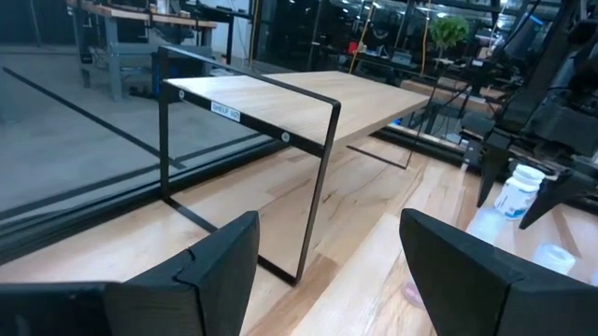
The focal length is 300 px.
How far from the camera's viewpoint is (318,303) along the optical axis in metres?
0.279

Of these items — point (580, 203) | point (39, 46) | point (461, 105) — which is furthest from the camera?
point (39, 46)

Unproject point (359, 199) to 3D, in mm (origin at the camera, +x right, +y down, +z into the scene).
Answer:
(89, 43, 470)

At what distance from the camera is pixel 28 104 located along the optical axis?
8.425 feet

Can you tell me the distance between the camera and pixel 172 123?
2.790m

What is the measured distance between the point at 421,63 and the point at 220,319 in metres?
3.483

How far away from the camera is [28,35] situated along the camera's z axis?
2.995 metres

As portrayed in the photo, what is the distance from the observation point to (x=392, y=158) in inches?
26.02

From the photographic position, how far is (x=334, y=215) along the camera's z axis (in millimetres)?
417

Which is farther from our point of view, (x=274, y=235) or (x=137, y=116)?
(x=137, y=116)

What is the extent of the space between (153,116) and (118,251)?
291.7 centimetres

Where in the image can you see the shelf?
[308, 103]

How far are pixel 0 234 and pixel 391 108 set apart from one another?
42.9 centimetres

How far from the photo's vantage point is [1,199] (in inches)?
59.27

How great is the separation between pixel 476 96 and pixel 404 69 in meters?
1.469

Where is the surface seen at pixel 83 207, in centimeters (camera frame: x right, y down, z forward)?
(-22.6, 3.8, 31.1)

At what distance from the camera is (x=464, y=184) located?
60.3cm

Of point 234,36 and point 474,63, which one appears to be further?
point 234,36
